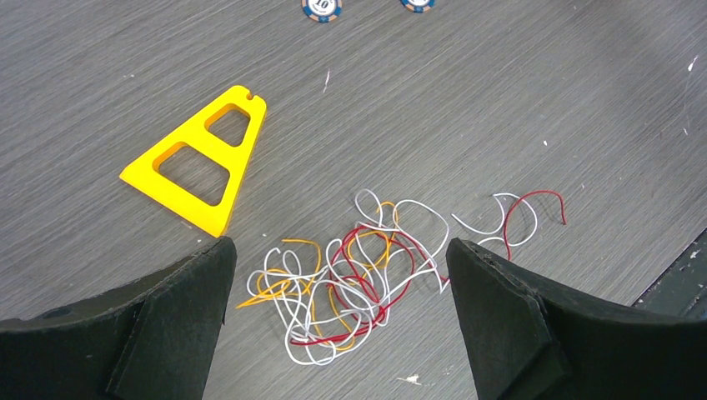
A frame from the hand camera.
Operator: If we only count the gripper's forward direction, how far is the yellow triangle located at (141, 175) from the fingertips?
Robot: 12.6 centimeters
Operator: Could you work out how far sideways the hand has to go to line up with the yellow triangle?
Robot: Left 17.3 centimeters
